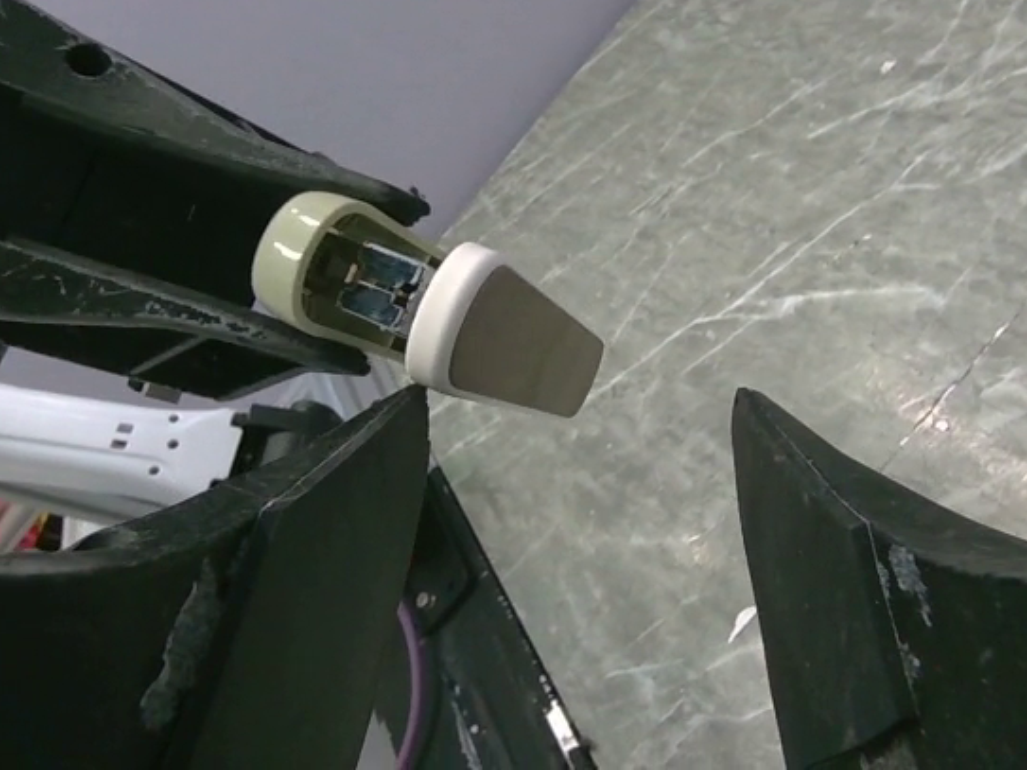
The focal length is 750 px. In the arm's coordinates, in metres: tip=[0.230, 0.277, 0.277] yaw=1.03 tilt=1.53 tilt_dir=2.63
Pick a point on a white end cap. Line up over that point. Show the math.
White end cap: at (434, 307)
Going straight down, the gripper lands at: (972, 649)
Offset right in the image ≈ -0.004 m
Offset up in the image ≈ 0.005 m
Image right, in the arm's axes = (cos(yaw), sin(yaw)) = (cos(1.03), sin(1.03)) = (0.515, 0.857)
Image up, in the arm's axes = (-sin(yaw), cos(yaw)) = (-0.857, 0.515)
Move = offset right · image right + offset up · image up = -0.004 · (0.515, 0.857) + 0.005 · (-0.857, 0.515) = (-0.006, -0.001) m
Target = tip + move = (0.230, 0.277) + (-0.006, -0.001) = (0.224, 0.276) m
Distance to move = √((-0.006)² + (-0.001)²) = 0.006 m
Lined up to begin with (within 0.02 m)? 0.006 < 0.02, so yes
